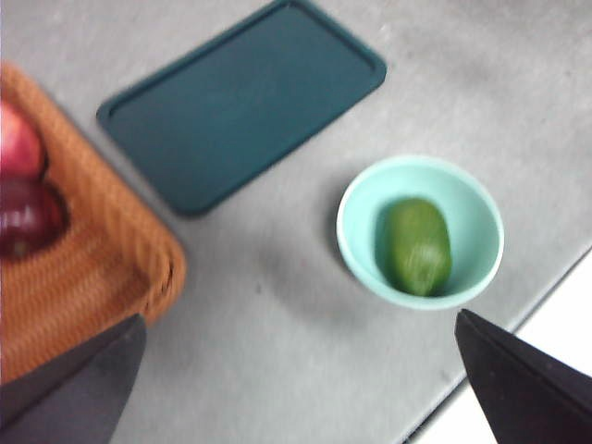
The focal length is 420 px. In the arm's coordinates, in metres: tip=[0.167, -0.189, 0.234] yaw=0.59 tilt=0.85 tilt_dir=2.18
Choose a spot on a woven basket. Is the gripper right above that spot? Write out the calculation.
Woven basket: pixel (116, 265)
Spot straight below the gripper: (312, 397)
Error right in the picture ≈ -0.158 m
Error up in the picture ≈ 0.101 m
Picture right, in the arm's axes = (cos(yaw), sin(yaw)) = (cos(0.59), sin(0.59)) = (0.831, 0.556)
Picture up, in the arm's axes = (-sin(yaw), cos(yaw)) = (-0.556, 0.831)
Move = error right × picture right + error up × picture up = -0.158 × (0.831, 0.556) + 0.101 × (-0.556, 0.831) = (-0.187, -0.004) m
Target = tip + move = (0.167, -0.189) + (-0.187, -0.004) = (-0.020, -0.193) m
Length of the move = √((-0.187)² + (-0.004)²) = 0.187 m
Lined up (within 0.02 m)? 0.187 ≥ 0.02, so no
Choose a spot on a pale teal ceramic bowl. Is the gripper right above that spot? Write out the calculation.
Pale teal ceramic bowl: pixel (393, 179)
Spot straight below the gripper: (312, 397)
Error right in the picture ≈ 0.070 m
Error up in the picture ≈ 0.160 m
Picture right, in the arm's axes = (cos(yaw), sin(yaw)) = (cos(0.59), sin(0.59)) = (0.831, 0.556)
Picture up, in the arm's axes = (-sin(yaw), cos(yaw)) = (-0.556, 0.831)
Move = error right × picture right + error up × picture up = 0.070 × (0.831, 0.556) + 0.160 × (-0.556, 0.831) = (-0.031, 0.172) m
Target = tip + move = (0.167, -0.189) + (-0.031, 0.172) = (0.136, -0.017) m
Length of the move = √((-0.031)² + 0.172²) = 0.175 m
Lined up (within 0.02 m)? 0.175 ≥ 0.02, so no
